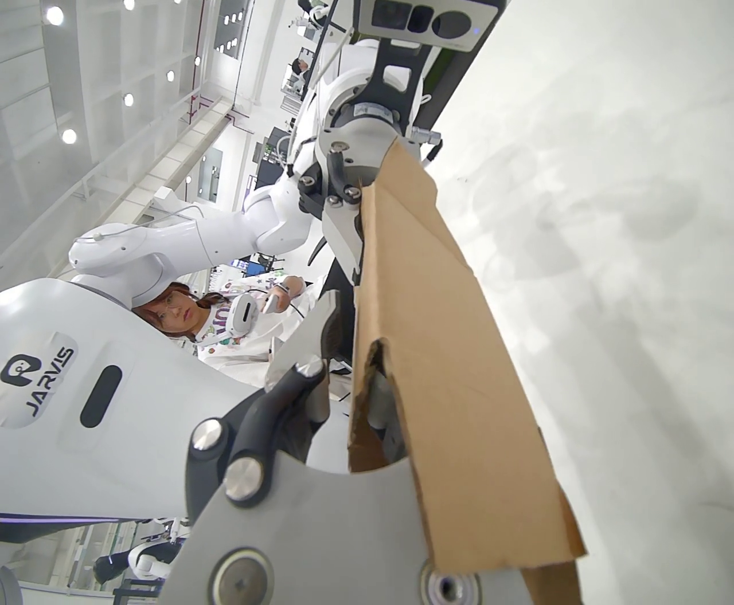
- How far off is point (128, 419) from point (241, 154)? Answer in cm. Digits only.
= 721
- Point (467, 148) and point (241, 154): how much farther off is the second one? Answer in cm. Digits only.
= 580
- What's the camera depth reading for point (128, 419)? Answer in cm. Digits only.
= 30
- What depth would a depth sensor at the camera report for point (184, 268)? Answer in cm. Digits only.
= 49
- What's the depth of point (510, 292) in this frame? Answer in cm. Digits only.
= 31
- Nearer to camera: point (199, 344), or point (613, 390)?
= point (613, 390)
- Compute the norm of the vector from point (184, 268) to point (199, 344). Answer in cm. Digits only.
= 53
